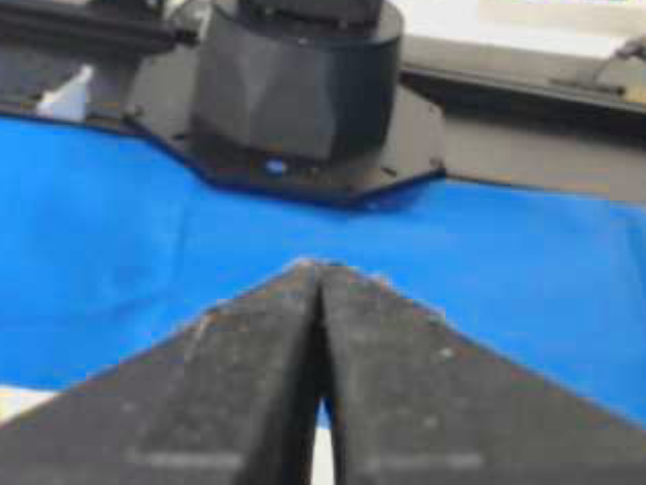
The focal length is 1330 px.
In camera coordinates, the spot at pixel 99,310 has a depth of 61 centimeters.
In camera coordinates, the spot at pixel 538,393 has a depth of 11 centimeters.
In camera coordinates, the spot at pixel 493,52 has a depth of 102 centimeters.
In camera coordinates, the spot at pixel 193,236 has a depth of 68 centimeters.
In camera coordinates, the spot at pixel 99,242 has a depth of 66 centimeters.
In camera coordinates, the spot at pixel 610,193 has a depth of 82 centimeters.
